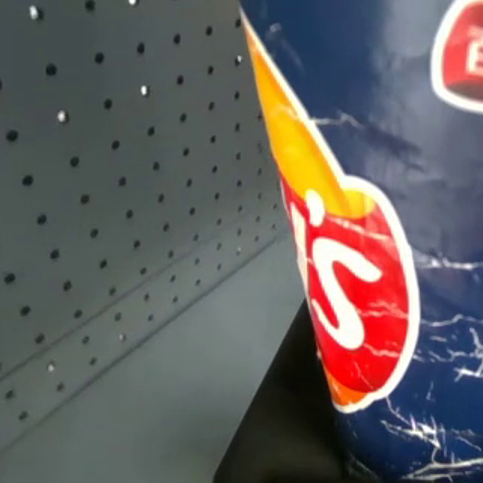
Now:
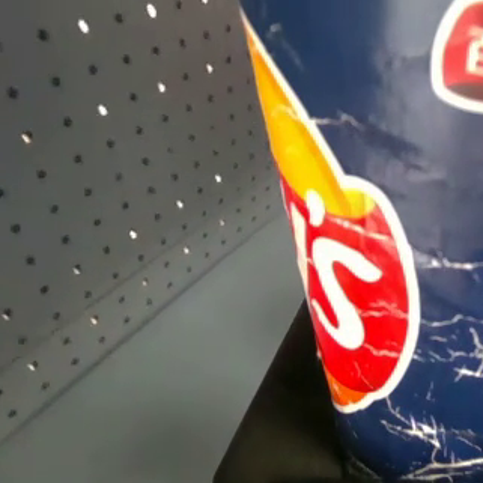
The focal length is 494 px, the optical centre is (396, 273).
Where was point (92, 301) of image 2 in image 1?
[115, 299]
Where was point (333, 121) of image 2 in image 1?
on the gripper
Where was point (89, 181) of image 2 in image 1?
[122, 170]
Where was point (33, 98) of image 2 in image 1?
[70, 77]
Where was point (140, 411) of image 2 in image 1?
[158, 419]
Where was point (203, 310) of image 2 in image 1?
[229, 311]
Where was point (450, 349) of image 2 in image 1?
on the gripper
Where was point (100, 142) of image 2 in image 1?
[137, 129]
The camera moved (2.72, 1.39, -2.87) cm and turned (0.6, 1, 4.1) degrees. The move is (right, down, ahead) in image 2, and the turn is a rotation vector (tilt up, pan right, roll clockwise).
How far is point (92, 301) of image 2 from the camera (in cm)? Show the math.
Same point in image 1: (115, 299)
Lens distortion: small
Without the rotation = (115, 299) rotated by (-0.6, -1, -4.1) degrees = (106, 325)
Parallax in y = 325 - 301 = 24 px
Pixels from centre = 325 - 273 = 52 px
Depth = (focal length * move down - pixels from centre * move ahead) / parallax = (494 * 1.39 - 52 * (-2.87)) / 24 = (686.66 - (-149.24)) / 24 = 835.9 / 24 = 34.8 cm
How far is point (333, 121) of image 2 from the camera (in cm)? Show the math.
Same point in image 1: it moves with the camera, so can't triangulate
Depth: about 4.3 cm
